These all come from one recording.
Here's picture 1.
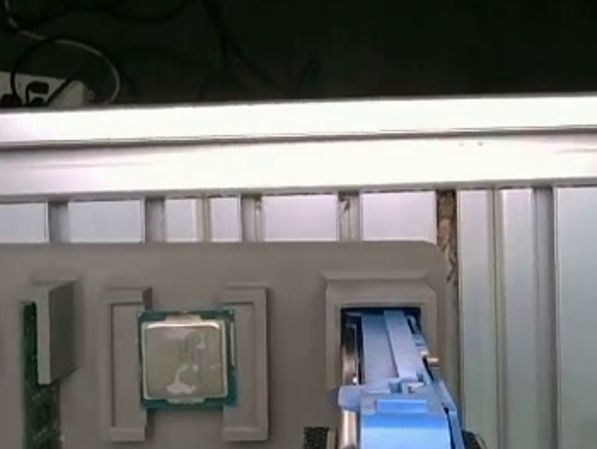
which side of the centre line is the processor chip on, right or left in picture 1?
left
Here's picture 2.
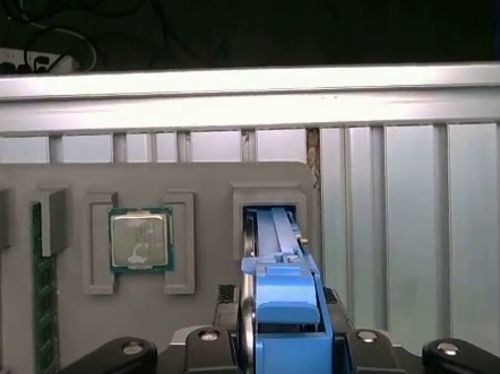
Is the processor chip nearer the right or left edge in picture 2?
left
